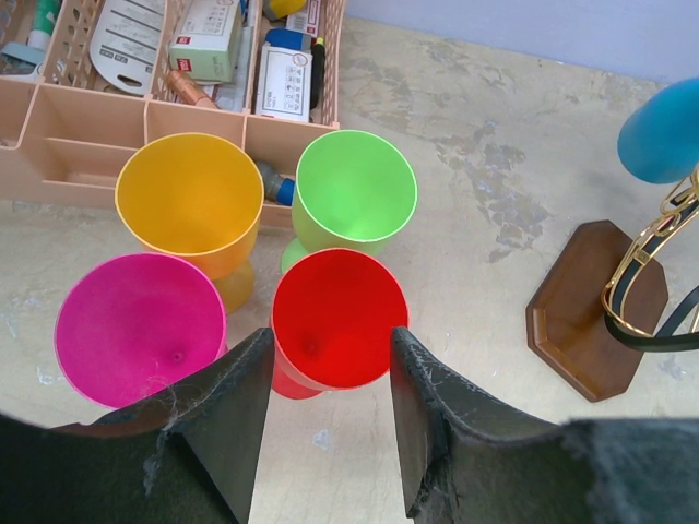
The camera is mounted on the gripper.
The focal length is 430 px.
Estimate, in the real 3D scene, the distance from pixel (x=505, y=258) to the red cup seen at (x=339, y=311). [centimetres] Number only.
Answer: 25.6
Pixel (x=244, y=49) and pixel (x=511, y=201): distance in centimetres? Number only.
Answer: 35.2
Of the red cup seen at (x=339, y=311) and pixel (x=511, y=201), which sits deeper in the scene?
Answer: pixel (x=511, y=201)
Of pixel (x=335, y=50) and pixel (x=311, y=271), which lies nearer to the camera?
Answer: pixel (x=311, y=271)
Could you estimate how far pixel (x=469, y=314) is from the camera in centimetres? Number only.
Answer: 45.2
whats closer to the camera pixel (x=7, y=283) or pixel (x=505, y=258)
Answer: pixel (x=7, y=283)
does pixel (x=244, y=49) sit further than 23 cm away from the lens
Return a boolean.
Answer: True
